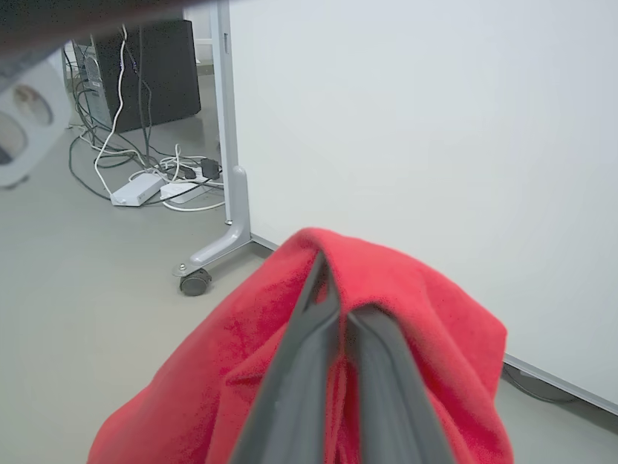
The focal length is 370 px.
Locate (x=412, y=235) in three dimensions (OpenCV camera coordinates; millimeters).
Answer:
(181, 6, 623)

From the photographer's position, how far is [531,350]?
1.851 ft

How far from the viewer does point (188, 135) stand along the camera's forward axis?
183.2 centimetres

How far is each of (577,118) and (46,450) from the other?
0.849m

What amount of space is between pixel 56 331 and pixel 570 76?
37.19 inches

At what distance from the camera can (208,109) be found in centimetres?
224.7

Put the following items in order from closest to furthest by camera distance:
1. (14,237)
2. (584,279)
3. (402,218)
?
1. (584,279)
2. (402,218)
3. (14,237)

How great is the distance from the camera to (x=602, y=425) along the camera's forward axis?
0.561 meters

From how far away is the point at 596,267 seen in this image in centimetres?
45.6

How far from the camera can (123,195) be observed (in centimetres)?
118.3

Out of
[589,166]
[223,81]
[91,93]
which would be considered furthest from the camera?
[91,93]

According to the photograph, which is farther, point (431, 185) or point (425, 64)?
point (431, 185)

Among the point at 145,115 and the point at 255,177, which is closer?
the point at 255,177

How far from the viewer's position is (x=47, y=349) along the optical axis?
697 mm

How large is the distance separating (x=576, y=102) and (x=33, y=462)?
866 millimetres

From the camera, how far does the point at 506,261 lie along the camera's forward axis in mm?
534

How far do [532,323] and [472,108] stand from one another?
351 mm

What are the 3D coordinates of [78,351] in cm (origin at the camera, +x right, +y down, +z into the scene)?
(-42.3, 21.9, 69.4)

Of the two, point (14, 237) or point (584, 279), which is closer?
point (584, 279)

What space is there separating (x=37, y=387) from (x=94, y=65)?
1.433 m

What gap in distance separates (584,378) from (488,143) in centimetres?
40.7

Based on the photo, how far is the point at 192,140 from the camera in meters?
1.757

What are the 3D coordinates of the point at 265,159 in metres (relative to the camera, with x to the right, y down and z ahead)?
(-0.091, -0.151, 0.776)
